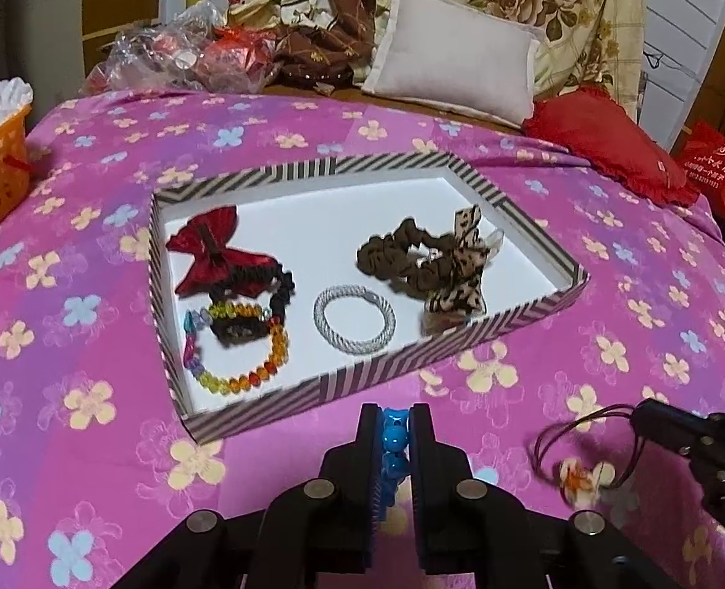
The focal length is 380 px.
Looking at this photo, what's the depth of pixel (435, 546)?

6.3 cm.

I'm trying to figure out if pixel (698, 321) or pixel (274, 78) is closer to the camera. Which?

Pixel (698, 321).

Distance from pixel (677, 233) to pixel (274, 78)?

89.3 cm.

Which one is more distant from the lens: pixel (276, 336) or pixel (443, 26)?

Pixel (443, 26).

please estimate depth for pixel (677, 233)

49.8 cm.

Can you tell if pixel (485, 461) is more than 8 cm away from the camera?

Yes.

